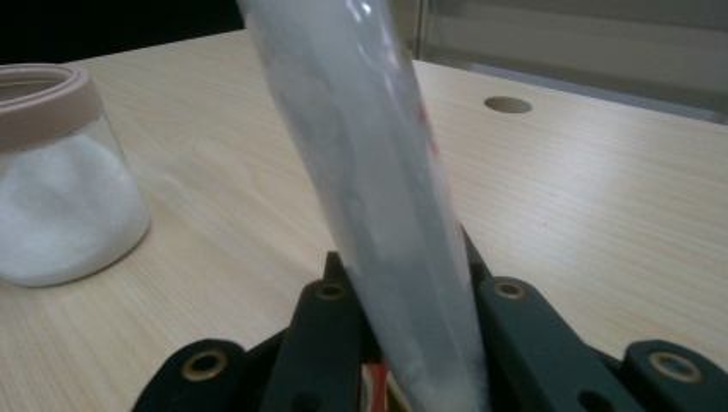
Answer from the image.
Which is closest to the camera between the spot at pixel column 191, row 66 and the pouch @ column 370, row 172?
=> the pouch @ column 370, row 172
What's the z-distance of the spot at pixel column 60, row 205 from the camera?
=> 17.4 cm
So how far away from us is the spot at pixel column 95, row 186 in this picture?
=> 18.4 cm
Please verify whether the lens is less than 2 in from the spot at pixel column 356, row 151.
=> no
